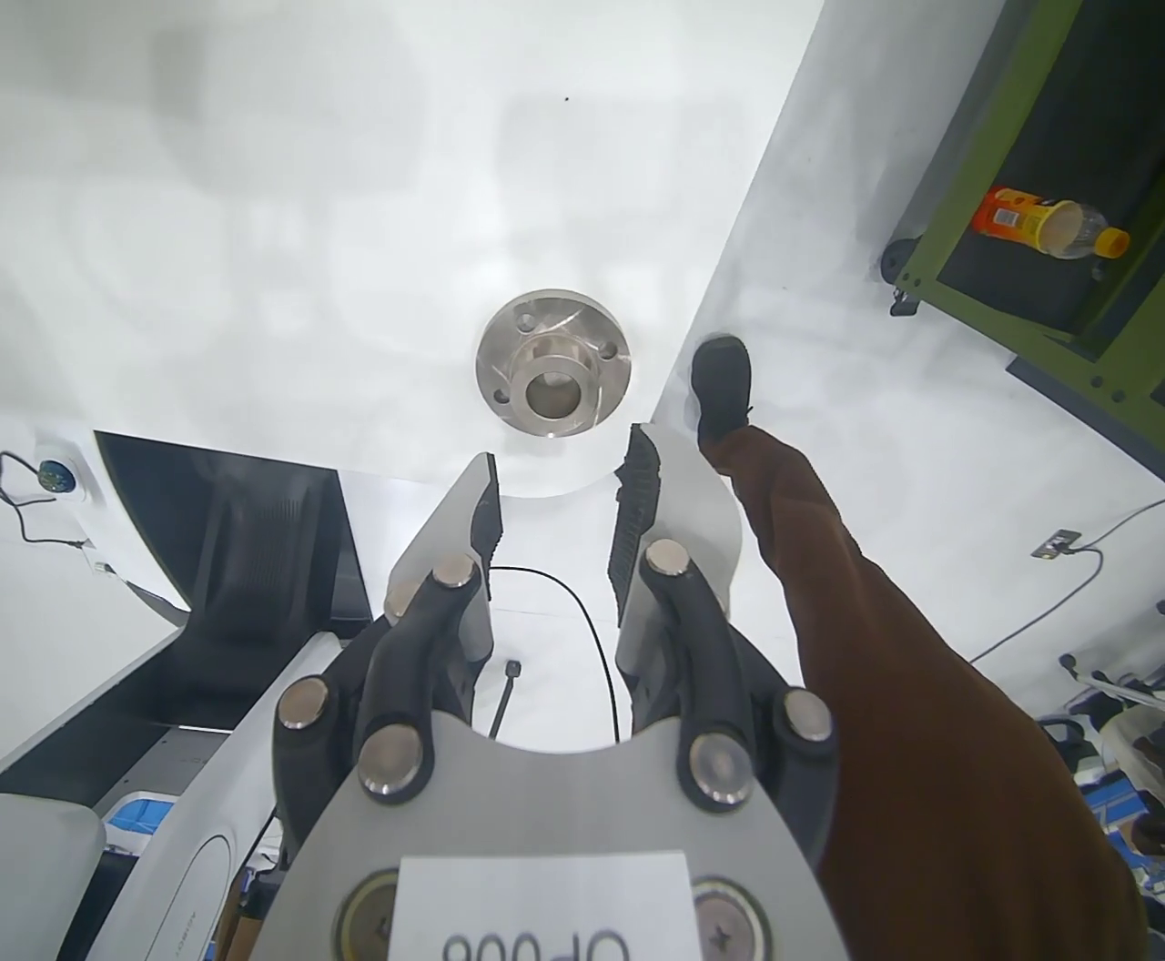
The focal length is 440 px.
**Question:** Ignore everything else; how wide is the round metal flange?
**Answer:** 0.056 m

